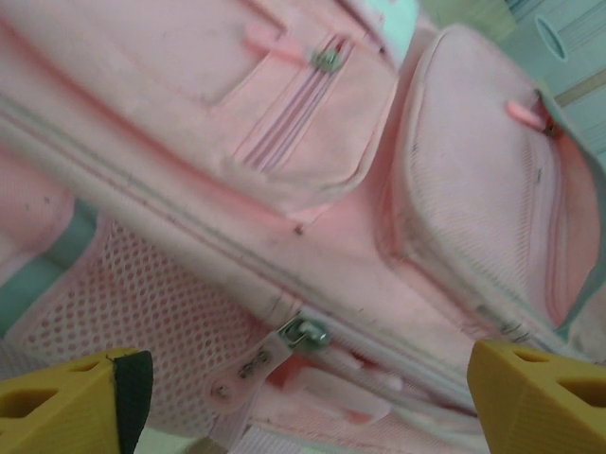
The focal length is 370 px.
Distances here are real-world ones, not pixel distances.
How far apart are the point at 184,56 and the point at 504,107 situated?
217 mm

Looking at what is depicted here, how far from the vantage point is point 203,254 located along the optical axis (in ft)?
0.399

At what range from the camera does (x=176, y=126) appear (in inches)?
4.82

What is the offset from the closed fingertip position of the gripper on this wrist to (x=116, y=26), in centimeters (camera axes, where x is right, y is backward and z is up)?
(-6.6, -3.7, 10.5)

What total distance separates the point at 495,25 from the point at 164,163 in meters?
0.701

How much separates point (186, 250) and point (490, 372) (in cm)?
9.2

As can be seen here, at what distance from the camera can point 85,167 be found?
112 millimetres

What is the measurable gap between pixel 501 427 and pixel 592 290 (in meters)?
0.173

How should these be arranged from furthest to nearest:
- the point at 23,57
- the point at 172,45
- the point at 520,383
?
the point at 172,45, the point at 23,57, the point at 520,383

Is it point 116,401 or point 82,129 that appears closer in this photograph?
point 116,401

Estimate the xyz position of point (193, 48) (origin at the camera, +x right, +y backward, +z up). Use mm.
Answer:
(-42, -146, 71)

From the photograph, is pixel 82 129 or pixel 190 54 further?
pixel 190 54

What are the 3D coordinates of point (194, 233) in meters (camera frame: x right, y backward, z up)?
(-0.034, -0.121, -0.002)

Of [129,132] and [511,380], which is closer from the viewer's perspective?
[511,380]

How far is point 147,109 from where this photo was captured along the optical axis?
0.392 feet

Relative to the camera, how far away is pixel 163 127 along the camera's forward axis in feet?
0.395

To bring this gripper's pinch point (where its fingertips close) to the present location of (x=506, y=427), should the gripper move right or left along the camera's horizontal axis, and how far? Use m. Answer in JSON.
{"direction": "right", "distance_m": 0.041}

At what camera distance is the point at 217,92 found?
0.466ft

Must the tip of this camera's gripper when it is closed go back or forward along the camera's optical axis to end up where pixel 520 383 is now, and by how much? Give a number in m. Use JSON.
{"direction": "back", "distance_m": 0.022}

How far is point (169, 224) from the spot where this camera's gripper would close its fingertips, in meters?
0.062

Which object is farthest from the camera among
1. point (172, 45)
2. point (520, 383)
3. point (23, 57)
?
point (172, 45)

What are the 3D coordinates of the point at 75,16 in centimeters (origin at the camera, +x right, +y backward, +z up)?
(-7.3, -11.9, 6.8)

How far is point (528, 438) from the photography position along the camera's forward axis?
70mm

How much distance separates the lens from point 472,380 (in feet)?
0.303

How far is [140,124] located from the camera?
11.8 cm

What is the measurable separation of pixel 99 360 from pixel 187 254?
0.146 feet
